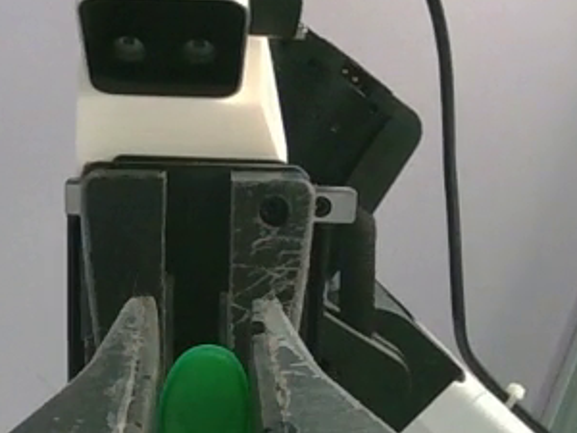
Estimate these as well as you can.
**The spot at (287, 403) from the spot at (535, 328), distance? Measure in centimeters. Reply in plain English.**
A string stretched from the spot at (287, 403) to the spot at (535, 328) would measure 70.7 centimeters.

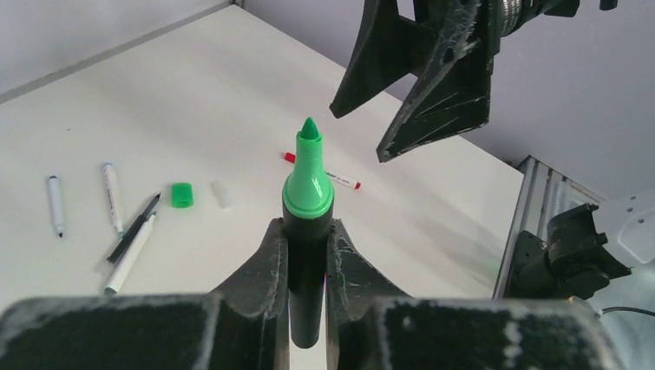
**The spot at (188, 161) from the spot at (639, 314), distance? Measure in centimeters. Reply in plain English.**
A string stretched from the spot at (188, 161) to the spot at (639, 314) would measure 71.3 centimeters.

